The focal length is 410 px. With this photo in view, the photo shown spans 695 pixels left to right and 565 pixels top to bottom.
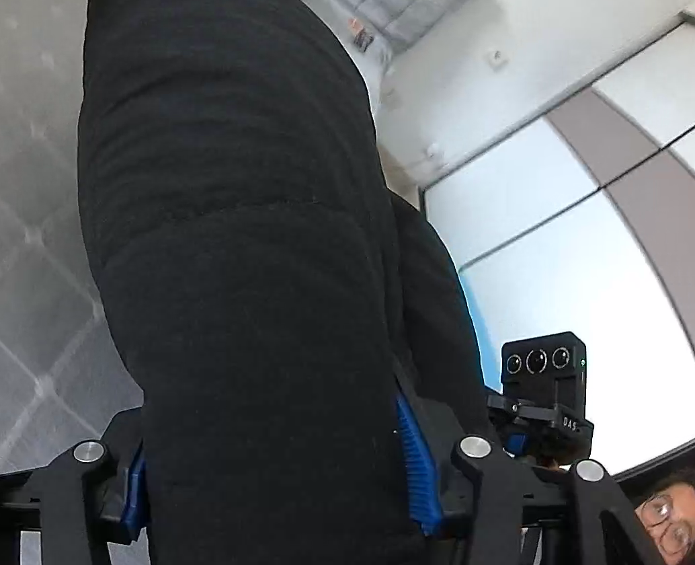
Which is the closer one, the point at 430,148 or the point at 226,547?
the point at 226,547

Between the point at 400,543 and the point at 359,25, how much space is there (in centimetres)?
170.7

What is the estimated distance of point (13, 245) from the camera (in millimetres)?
218

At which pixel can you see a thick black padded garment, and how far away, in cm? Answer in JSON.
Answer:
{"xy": [240, 241], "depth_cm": 9.5}

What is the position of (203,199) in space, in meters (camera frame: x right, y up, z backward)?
(-0.035, 0.021, -0.098)

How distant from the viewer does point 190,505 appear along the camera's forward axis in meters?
0.071

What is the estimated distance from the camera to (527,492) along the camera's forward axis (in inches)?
2.91

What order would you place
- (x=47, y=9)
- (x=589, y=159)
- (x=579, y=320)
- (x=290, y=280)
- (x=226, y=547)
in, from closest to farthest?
1. (x=226, y=547)
2. (x=290, y=280)
3. (x=47, y=9)
4. (x=579, y=320)
5. (x=589, y=159)

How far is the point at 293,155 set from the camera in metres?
0.108

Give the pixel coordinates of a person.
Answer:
(675,516)

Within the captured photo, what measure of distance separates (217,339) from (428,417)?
5.5 centimetres

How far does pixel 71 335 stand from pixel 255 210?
22.9cm

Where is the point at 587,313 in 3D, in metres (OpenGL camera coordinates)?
(0.686, -0.091, -1.032)

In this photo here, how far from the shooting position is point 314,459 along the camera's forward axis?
0.269 ft

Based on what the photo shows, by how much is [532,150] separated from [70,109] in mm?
1871

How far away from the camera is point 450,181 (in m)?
2.105

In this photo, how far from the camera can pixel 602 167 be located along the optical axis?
131.3cm

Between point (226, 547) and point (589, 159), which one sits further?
point (589, 159)

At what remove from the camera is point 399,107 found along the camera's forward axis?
6.406 ft
